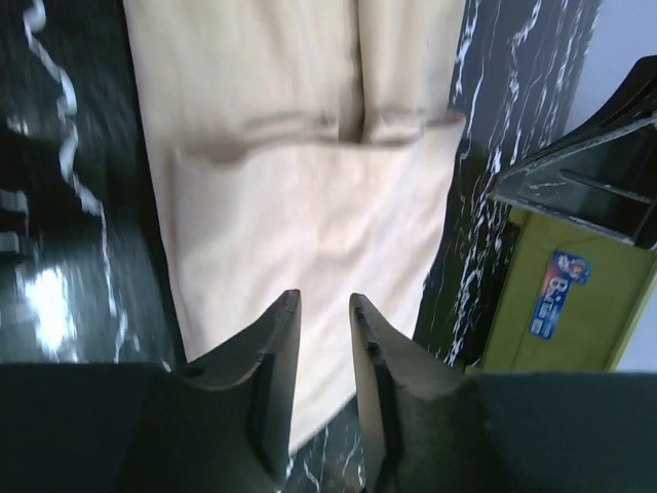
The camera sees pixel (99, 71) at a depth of 13.1 centimeters.
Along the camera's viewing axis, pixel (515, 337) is 54.7 centimeters out.
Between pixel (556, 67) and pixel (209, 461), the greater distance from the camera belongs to pixel (556, 67).
